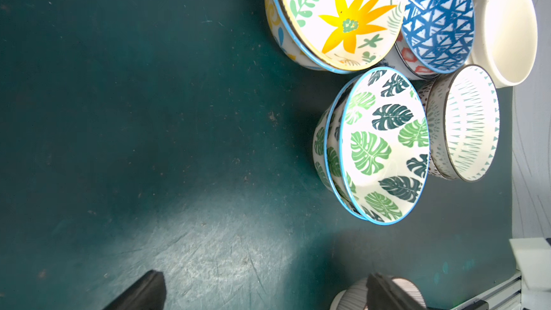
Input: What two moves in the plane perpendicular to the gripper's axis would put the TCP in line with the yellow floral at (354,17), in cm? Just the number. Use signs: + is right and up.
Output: 8.1, 11.3
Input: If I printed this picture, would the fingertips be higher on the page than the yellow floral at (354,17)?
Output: no
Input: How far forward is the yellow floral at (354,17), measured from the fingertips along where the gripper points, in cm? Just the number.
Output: 17.0
